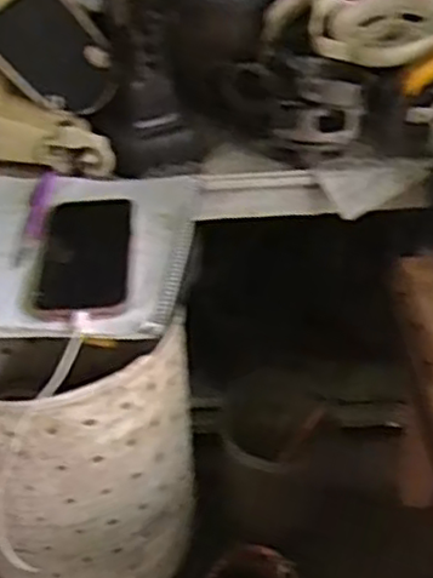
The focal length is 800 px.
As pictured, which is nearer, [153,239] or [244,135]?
[153,239]

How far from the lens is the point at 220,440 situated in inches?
35.96

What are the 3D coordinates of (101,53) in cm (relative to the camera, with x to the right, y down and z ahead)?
(-11.8, -24.0, 83.1)

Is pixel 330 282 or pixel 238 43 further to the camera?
pixel 330 282

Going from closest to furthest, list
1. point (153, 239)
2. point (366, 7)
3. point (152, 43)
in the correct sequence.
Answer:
1. point (153, 239)
2. point (152, 43)
3. point (366, 7)

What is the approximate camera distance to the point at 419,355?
0.731 meters

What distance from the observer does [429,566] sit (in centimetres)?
93.1

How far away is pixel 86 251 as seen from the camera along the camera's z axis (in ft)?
2.591

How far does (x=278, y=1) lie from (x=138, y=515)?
1.861 feet

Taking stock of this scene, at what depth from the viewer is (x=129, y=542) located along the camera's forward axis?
798 mm

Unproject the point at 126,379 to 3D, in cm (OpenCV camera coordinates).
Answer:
(-7.7, 7.8, 67.9)

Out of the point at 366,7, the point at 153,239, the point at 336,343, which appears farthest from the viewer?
the point at 336,343

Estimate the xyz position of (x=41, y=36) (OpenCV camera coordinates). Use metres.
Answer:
(-0.174, -0.251, 0.809)

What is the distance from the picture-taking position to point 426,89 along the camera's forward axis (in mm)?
811

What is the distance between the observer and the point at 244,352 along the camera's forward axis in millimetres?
1117

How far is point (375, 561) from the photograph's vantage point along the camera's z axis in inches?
36.88

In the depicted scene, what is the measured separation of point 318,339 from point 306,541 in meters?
0.285

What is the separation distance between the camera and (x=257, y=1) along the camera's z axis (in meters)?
0.895

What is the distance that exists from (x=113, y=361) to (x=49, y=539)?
0.222m

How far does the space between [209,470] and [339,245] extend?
367mm

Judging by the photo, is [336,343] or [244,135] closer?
[244,135]

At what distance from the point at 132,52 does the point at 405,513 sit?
0.629 m

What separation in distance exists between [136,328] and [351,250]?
527 millimetres
